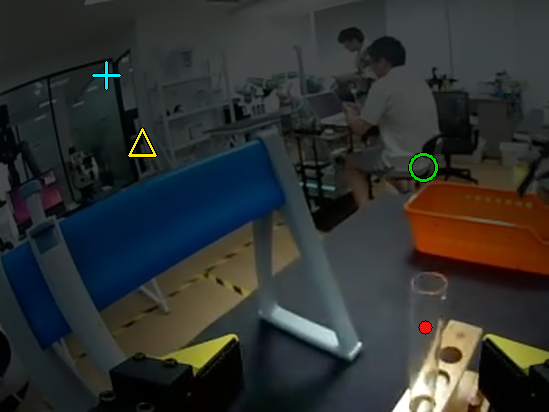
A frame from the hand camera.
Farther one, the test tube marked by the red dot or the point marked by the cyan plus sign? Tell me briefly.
The point marked by the cyan plus sign lies farther out.

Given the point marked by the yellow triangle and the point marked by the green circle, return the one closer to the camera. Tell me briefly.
The point marked by the green circle is nearer the lens.

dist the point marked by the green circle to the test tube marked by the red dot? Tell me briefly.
It's about 1.91 metres.

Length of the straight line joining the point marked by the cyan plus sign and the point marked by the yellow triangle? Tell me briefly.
Somewhere around 1.45 metres.

